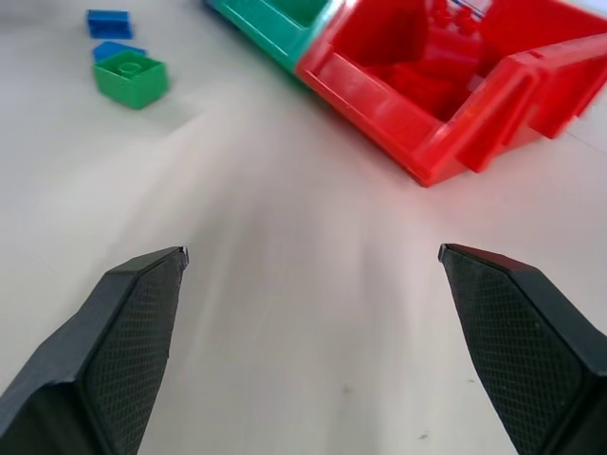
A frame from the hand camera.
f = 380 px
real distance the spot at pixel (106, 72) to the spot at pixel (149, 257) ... 19.1 centimeters
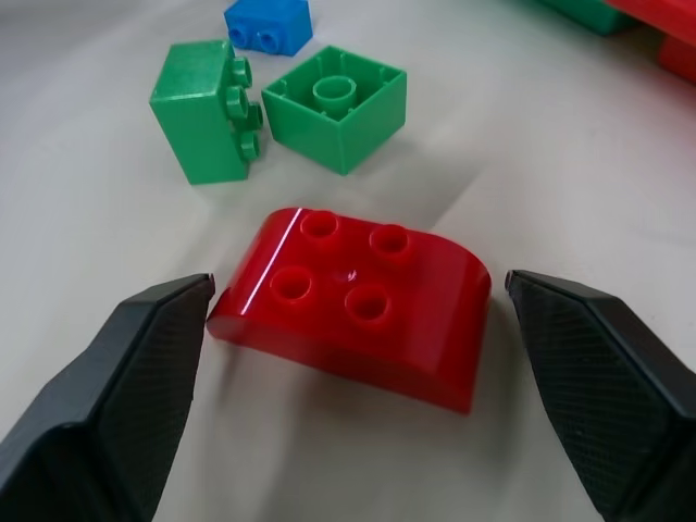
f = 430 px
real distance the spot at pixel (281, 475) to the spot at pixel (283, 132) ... 11.1 centimeters
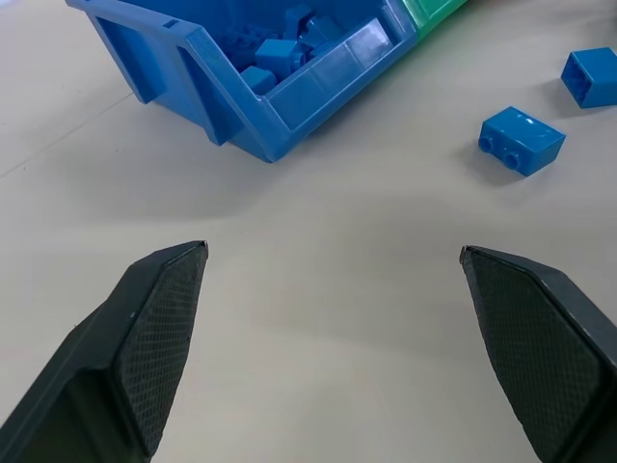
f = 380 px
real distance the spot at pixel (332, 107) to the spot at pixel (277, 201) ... 5.8 centimeters
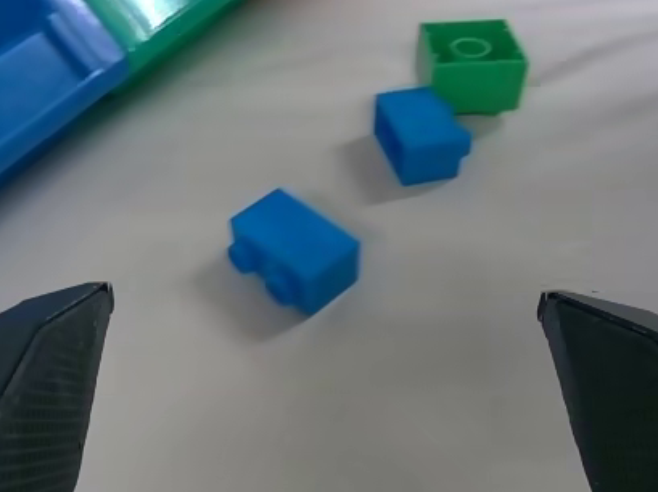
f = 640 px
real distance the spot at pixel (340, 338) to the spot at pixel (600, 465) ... 9.0 centimeters
